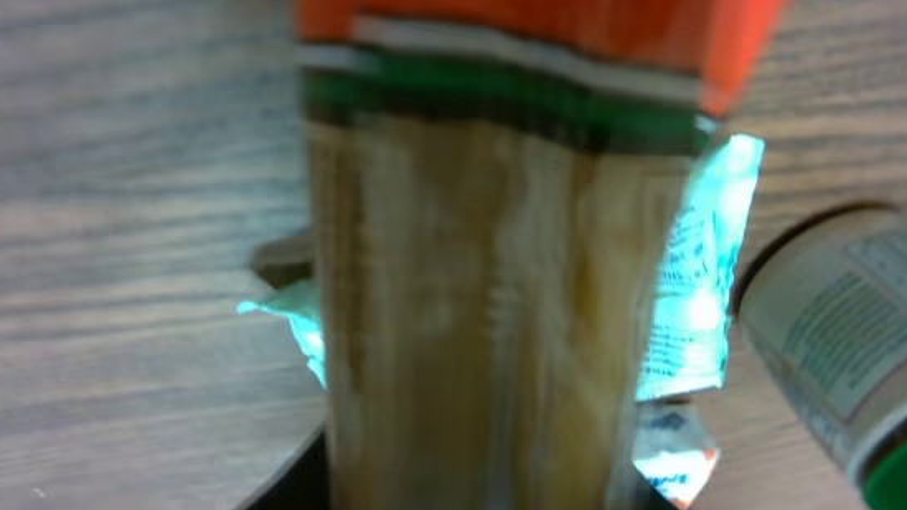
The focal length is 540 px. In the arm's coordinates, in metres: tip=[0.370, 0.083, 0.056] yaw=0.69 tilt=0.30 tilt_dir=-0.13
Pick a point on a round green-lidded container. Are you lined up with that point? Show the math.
Round green-lidded container: at (871, 307)
Where the gripper would land: (428, 213)
Offset right in the picture: about 0.111 m
Offset up in the picture: about -0.018 m
Picture right, in the arm's axes = (cos(yaw), sin(yaw)) = (cos(0.69), sin(0.69)) = (0.771, 0.637)
Picture up, in the arm's axes = (-sin(yaw), cos(yaw)) = (-0.637, 0.771)
Move = offset right * picture right + offset up * picture up = 0.111 * (0.771, 0.637) + (-0.018) * (-0.637, 0.771) = (0.097, 0.057) m
Goal = tip + move = (0.370, 0.083) + (0.097, 0.057) = (0.467, 0.140) m
Length of the move = sqrt(0.097^2 + 0.057^2) = 0.113 m
Lined up (within 0.02 m)? 0.113 >= 0.02, so no
